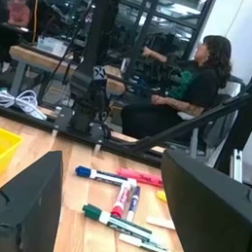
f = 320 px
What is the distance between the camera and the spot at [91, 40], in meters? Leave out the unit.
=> 0.676
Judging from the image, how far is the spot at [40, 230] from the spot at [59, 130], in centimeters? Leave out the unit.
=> 67.6
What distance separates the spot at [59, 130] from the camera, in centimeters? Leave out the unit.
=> 73.5
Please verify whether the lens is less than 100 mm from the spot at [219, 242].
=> Yes
